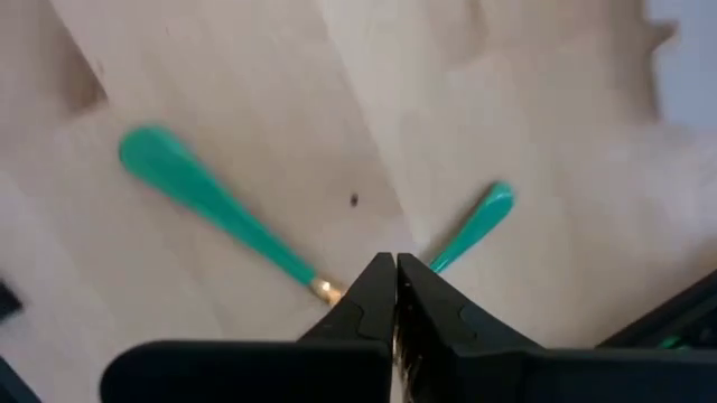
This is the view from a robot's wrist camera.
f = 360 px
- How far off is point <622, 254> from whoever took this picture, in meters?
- 0.230 meters.
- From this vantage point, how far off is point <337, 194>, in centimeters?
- 17.7 centimeters.
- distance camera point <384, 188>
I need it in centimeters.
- 18.2 centimeters.
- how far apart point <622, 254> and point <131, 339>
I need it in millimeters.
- 283 millimeters.
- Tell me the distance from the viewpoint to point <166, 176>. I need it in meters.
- 0.154 meters.
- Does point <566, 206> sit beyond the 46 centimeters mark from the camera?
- No.
